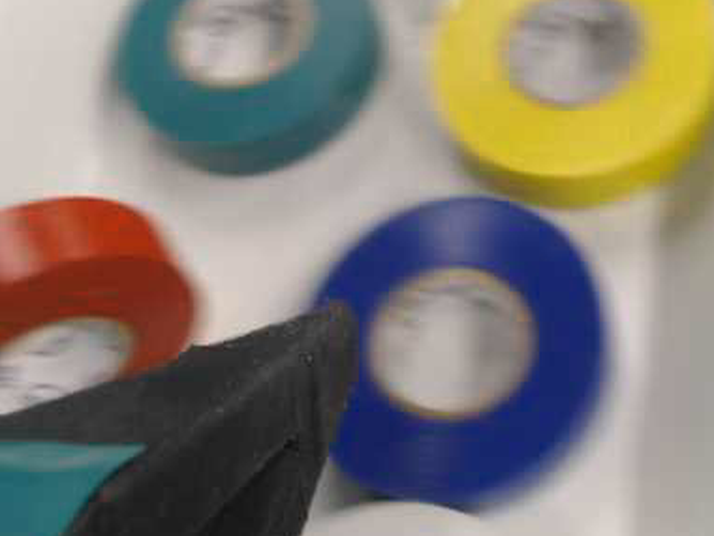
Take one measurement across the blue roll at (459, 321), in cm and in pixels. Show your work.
Physical size ≈ 7.2 cm
Endpoints: (448, 201), (478, 504)
Size in pixels = √((478 − 448)² + (504 − 201)²) = 304 px
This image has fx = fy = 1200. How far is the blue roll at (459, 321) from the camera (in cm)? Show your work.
Depth = focal length × physical size / size in pixels = 1200 × 7.2 / 304 = 28.4 cm
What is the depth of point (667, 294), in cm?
29.0
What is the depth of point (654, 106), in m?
0.288
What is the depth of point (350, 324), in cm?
16.7
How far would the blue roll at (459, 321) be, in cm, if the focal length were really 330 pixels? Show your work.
Depth = focal length × physical size / size in pixels = 330 × 7.2 / 304 = 7.8 cm
